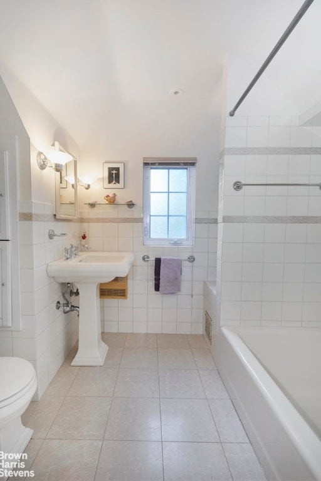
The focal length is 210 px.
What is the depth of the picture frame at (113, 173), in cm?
235.0
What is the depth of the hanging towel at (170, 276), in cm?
234.2
